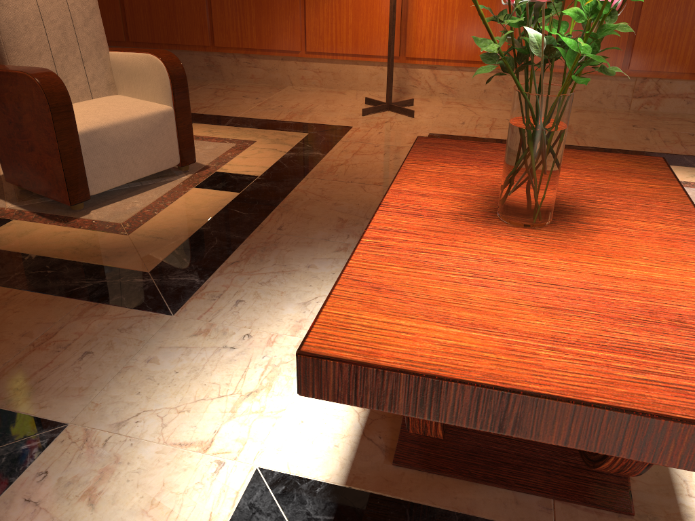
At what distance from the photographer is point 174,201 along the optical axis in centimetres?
278

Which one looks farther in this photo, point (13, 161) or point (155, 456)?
point (13, 161)

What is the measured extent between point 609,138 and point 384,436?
2.96m

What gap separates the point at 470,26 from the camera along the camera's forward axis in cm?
440

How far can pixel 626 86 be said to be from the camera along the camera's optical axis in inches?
171

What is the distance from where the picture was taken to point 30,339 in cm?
181

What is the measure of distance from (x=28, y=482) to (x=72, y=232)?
1338 mm

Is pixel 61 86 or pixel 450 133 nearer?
pixel 61 86

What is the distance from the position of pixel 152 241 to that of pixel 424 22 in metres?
2.95

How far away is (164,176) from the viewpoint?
10.0 ft

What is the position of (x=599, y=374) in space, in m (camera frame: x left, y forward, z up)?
(-0.36, 0.86, -0.20)

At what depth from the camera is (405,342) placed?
0.92m

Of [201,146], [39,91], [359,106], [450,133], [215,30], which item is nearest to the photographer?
[39,91]

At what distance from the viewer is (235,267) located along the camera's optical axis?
7.29 feet

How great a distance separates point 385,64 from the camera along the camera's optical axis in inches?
186

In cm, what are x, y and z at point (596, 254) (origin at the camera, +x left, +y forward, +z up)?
(-49, 119, -4)

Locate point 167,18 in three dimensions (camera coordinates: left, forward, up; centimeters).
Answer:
(149, 499, 181)

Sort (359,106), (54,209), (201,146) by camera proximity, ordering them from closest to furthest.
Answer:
(54,209) → (201,146) → (359,106)

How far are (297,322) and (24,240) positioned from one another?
1262 mm

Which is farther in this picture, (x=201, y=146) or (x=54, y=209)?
(x=201, y=146)

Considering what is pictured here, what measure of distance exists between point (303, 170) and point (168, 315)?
1.41m

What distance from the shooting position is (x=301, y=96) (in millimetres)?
4663

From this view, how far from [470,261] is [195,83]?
4373mm
